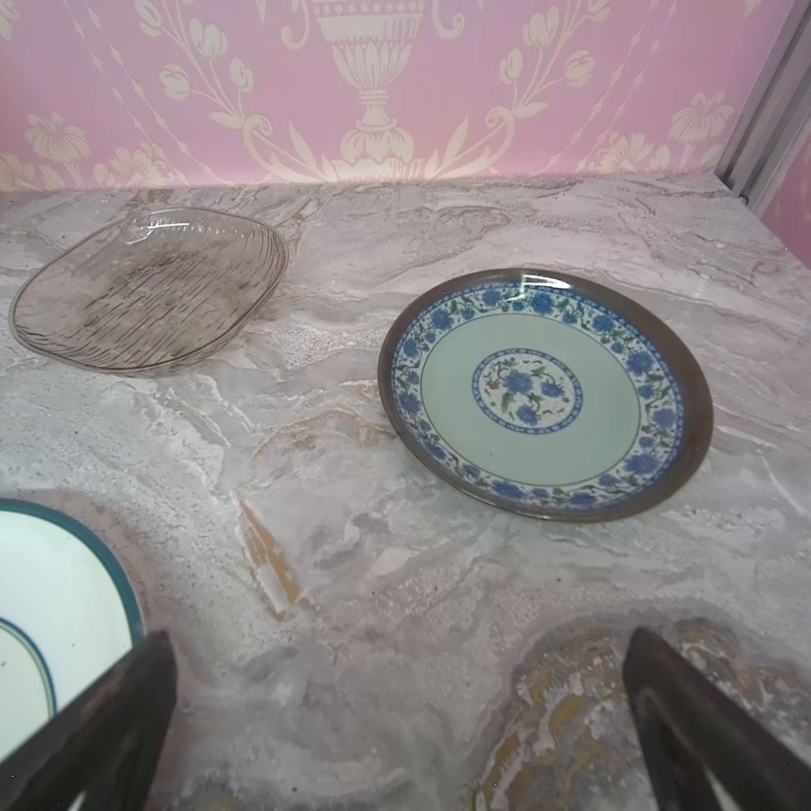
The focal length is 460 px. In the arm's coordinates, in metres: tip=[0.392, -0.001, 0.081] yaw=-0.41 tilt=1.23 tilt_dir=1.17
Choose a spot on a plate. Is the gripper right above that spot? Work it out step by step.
Plate: at (543, 392)
Where the gripper would land: (399, 728)
Gap right in the picture ≈ 0.075 m
Gap up in the picture ≈ 0.129 m
Picture right, in the arm's axes = (cos(yaw), sin(yaw)) = (cos(-0.41), sin(-0.41)) = (0.917, -0.399)
Picture up, in the arm's axes = (-sin(yaw), cos(yaw)) = (0.399, 0.917)
Move = gap right * picture right + gap up * picture up = 0.075 * (0.917, -0.399) + 0.129 * (0.399, 0.917) = (0.120, 0.088) m
Goal = tip + move = (0.392, -0.001) + (0.120, 0.088) = (0.512, 0.087) m
Length of the move = sqrt(0.120^2 + 0.088^2) = 0.149 m
Lined up (within 0.02 m)? 0.149 >= 0.02, so no
